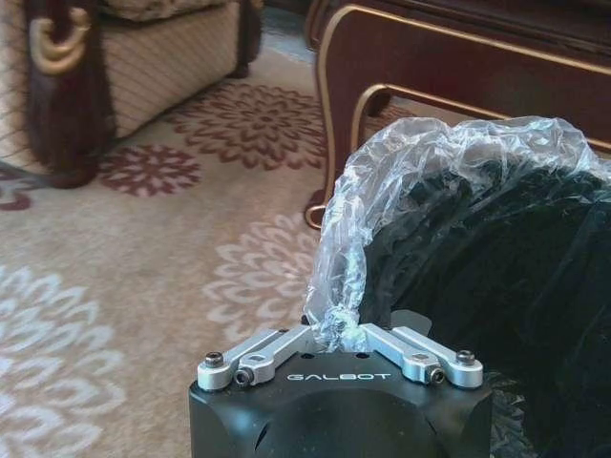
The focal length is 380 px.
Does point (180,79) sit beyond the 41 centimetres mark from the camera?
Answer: Yes.
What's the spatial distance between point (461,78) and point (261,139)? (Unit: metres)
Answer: Approximately 0.622 metres.
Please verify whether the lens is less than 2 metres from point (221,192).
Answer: Yes.
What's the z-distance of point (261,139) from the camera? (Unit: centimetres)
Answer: Approximately 105.9 centimetres.
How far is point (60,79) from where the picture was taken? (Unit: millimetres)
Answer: Approximately 623 millimetres.
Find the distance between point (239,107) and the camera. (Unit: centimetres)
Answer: Approximately 119.4 centimetres.
